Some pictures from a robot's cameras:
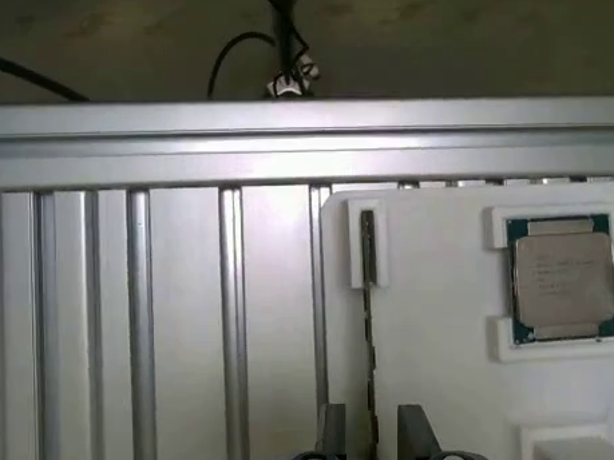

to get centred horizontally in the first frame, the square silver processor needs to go left.
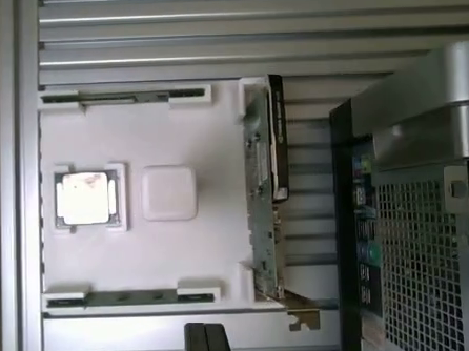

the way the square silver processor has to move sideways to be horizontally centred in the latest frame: right.
